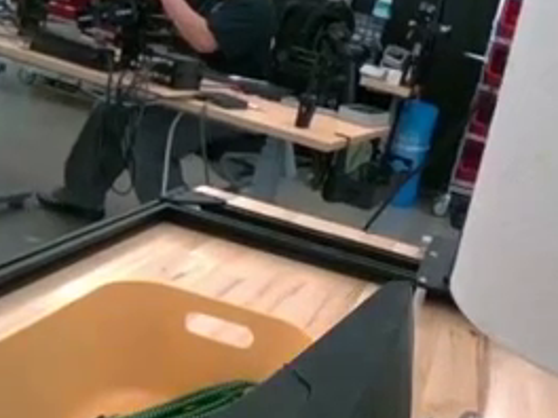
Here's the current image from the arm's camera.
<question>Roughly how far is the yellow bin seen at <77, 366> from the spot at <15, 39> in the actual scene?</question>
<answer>Somewhere around 227.1 cm.</answer>
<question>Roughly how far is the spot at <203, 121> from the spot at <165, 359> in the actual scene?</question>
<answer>Somewhere around 196.3 cm.</answer>
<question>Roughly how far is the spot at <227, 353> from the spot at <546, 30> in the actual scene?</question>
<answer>Somewhere around 29.7 cm.</answer>
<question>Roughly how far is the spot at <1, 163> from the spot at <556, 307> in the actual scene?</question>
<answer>Somewhere around 374.2 cm.</answer>
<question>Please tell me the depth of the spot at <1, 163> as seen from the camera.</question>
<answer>About 370.8 cm from the camera.</answer>
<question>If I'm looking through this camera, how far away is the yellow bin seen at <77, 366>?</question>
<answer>Looks like 44.2 cm.</answer>
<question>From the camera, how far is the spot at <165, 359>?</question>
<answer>47.2 cm, roughly.</answer>
